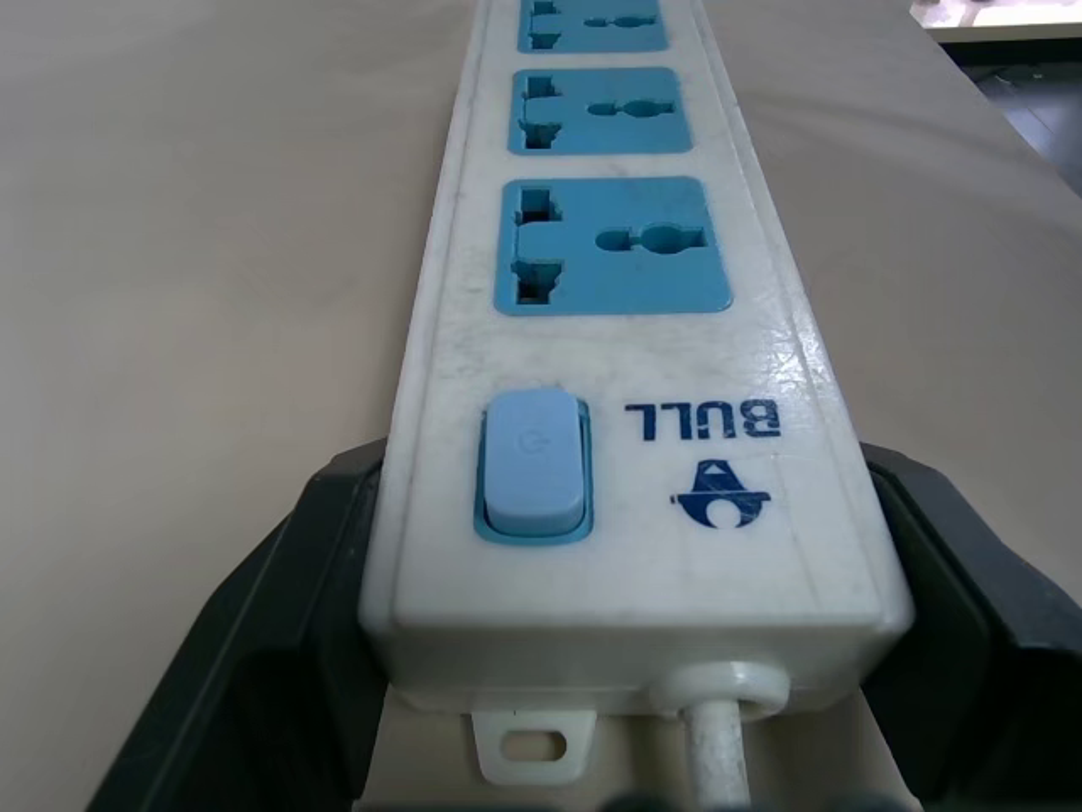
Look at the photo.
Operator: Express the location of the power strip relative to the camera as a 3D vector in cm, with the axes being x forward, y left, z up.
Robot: (6.9, -0.9, -1.2)
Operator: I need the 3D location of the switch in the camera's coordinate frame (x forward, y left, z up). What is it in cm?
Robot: (6.9, 0.1, -0.7)
